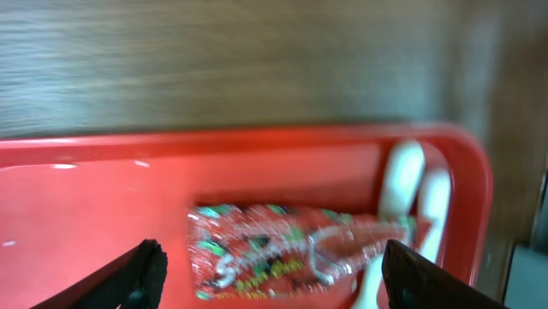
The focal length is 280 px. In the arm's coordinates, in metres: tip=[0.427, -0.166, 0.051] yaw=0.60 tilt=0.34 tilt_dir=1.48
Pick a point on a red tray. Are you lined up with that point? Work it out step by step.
Red tray: at (99, 192)
Going straight down, the gripper lands at: (249, 195)
Gap right in the picture ≈ -0.074 m
Gap up in the picture ≈ 0.007 m
Picture right, in the arm's axes = (cos(yaw), sin(yaw)) = (cos(0.60), sin(0.60)) = (0.825, 0.565)
Picture up, in the arm's axes = (-sin(yaw), cos(yaw)) = (-0.565, 0.825)
Move = gap right × picture right + gap up × picture up = -0.074 × (0.825, 0.565) + 0.007 × (-0.565, 0.825) = (-0.065, -0.036) m
New position = tip + move = (0.427, -0.166) + (-0.065, -0.036) = (0.362, -0.202) m
Distance to move = √((-0.065)² + (-0.036)²) = 0.074 m
Lined up (within 0.02 m)? 0.074 ≥ 0.02, so no
